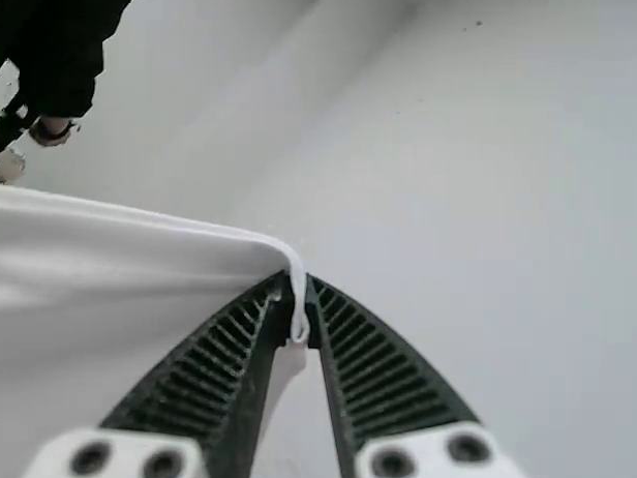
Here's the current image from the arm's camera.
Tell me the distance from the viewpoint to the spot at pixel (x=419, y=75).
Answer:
It's 1.067 m away.
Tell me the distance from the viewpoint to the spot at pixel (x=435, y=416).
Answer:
It's 0.078 m away.
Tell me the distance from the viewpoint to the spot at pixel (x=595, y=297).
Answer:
It's 0.585 m away.
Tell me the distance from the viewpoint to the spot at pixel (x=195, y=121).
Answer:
It's 1.269 m away.
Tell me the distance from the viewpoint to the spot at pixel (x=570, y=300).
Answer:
It's 0.601 m away.
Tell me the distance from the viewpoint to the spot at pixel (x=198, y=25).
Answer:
It's 1.204 m away.
